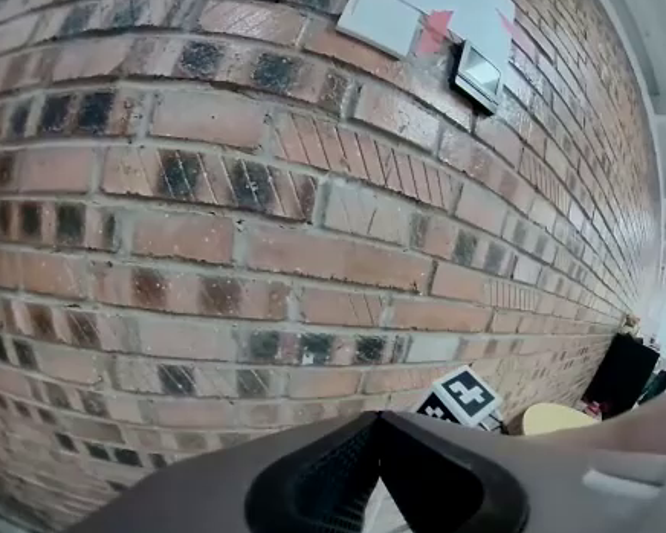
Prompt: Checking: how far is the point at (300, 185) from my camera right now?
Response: Approximately 246 mm.

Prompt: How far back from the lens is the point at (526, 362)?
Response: Somewhere near 479 mm.

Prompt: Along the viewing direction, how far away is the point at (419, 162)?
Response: The point at (419, 162) sits about 271 mm away.

